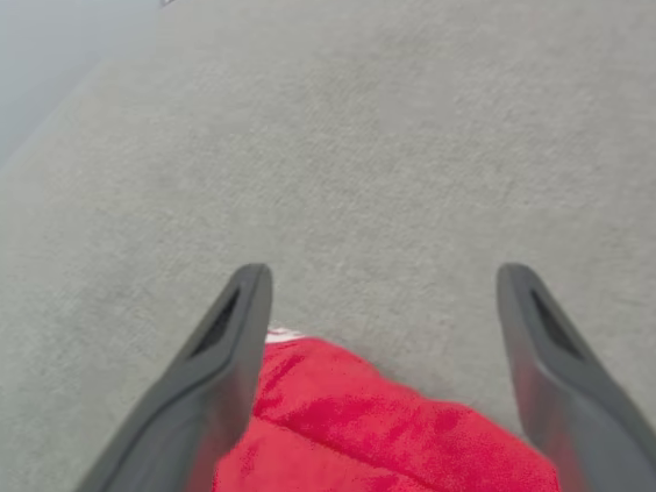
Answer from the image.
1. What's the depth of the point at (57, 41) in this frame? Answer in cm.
88 cm
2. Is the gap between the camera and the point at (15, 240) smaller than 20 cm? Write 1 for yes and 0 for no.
0
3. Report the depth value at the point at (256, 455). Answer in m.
0.21 m
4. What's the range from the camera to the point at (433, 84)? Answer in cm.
33 cm
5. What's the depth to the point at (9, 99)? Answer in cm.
85 cm
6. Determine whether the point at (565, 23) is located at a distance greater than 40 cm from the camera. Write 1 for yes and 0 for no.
0
